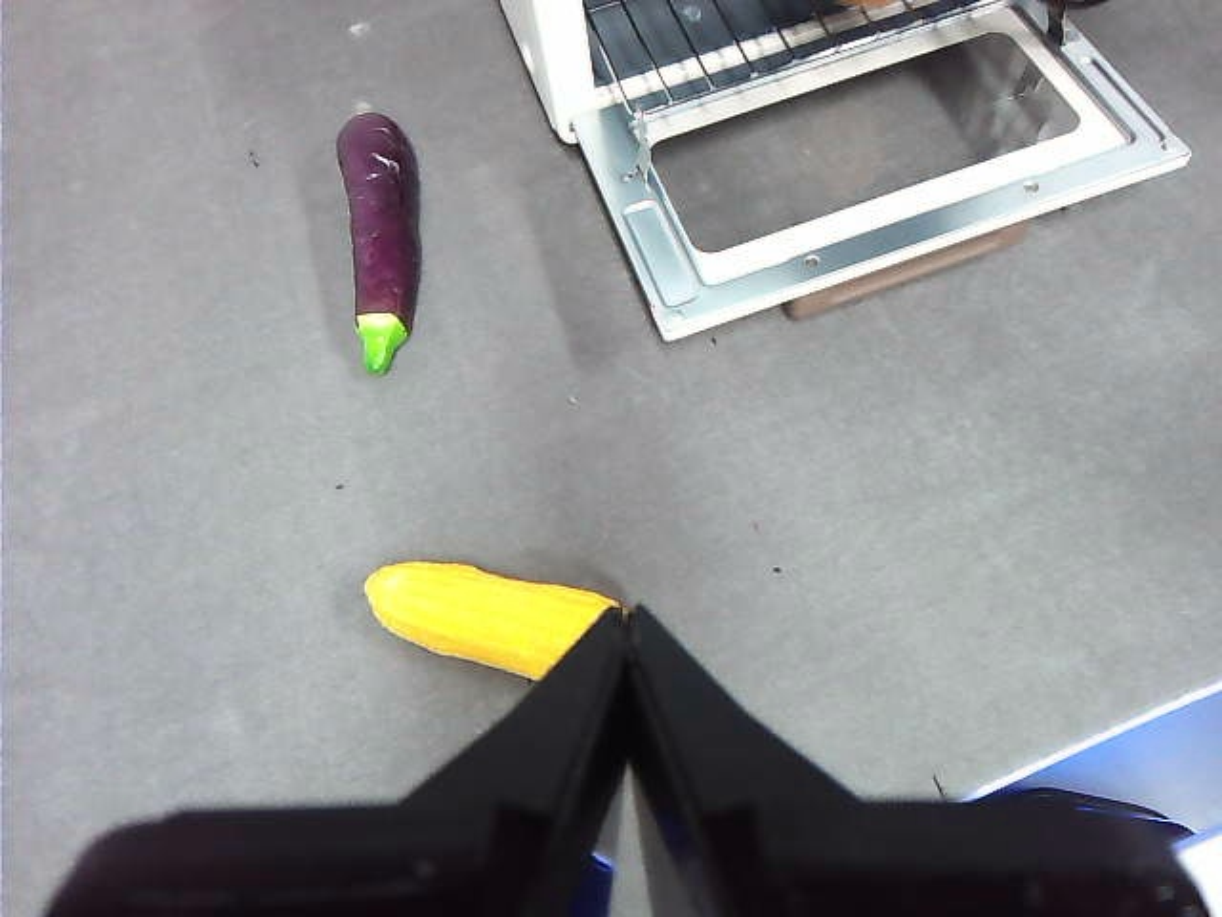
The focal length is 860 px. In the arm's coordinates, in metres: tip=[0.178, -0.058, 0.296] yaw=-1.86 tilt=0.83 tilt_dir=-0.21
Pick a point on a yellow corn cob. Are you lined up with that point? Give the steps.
Yellow corn cob: at (468, 612)
Going straight down, the gripper lands at: (689, 825)
Gap right in the picture ~ -0.094 m
Gap up in the picture ~ 0.086 m
Picture right, in the arm's axes = (cos(yaw), sin(yaw)) = (cos(-1.86), sin(-1.86)) = (-0.285, -0.958)
Picture up, in the arm's axes = (-sin(yaw), cos(yaw)) = (0.958, -0.285)
Move = gap right * picture right + gap up * picture up = -0.094 * (-0.285, -0.958) + 0.086 * (0.958, -0.285) = (0.109, 0.066) m
Goal = tip + move = (0.178, -0.058) + (0.109, 0.066) = (0.287, 0.008) m
Distance to move = sqrt(0.109**2 + 0.066**2) = 0.127 m
Lined up (within 0.02 m)? 0.127 >= 0.02, so no
